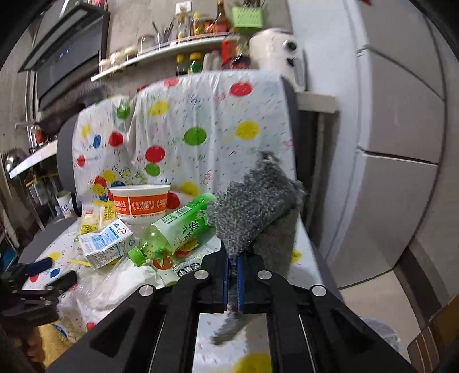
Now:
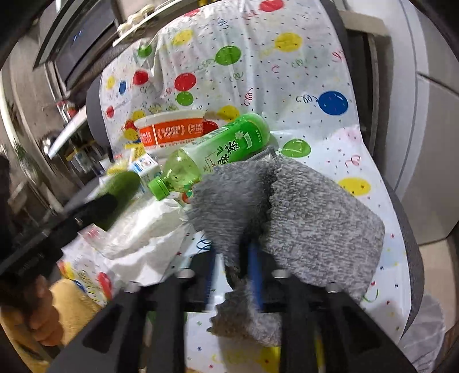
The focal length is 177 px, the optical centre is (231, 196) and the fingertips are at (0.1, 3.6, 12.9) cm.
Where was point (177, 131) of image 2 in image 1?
[148, 205]
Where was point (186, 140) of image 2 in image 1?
[155, 213]
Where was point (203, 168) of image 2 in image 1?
[173, 243]
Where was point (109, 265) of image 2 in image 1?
[97, 315]
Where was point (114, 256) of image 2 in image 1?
[102, 309]
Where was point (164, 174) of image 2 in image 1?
[140, 244]
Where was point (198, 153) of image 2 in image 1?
[169, 231]
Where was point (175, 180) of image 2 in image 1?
[149, 250]
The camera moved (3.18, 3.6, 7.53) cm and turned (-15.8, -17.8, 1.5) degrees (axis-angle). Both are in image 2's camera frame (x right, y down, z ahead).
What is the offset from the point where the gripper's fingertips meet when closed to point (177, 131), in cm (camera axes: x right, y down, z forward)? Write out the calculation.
In image 1: (148, 205)
Lens distortion: too large to triangulate
Depth by eye ≈ 27.0 cm
Right of the camera ≈ -8.9 cm
Down from the camera ≈ -10.7 cm
From the fingertips = (right, down, depth) − fingertips = (-8.9, -10.7, 27.0) − (0.1, 3.6, 12.9) = (-9.0, -14.3, 14.1) cm
Between the fingers? no
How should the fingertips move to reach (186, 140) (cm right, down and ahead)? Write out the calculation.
In image 1: (155, 213)
Lens distortion: too large to triangulate
Depth by eye ≈ 28.6 cm
Right of the camera ≈ -7.6 cm
Down from the camera ≈ -9.6 cm
From the fingertips = (right, down, depth) − fingertips = (-7.6, -9.6, 28.6) − (0.1, 3.6, 12.9) = (-7.7, -13.2, 15.7) cm
Between the fingers? no
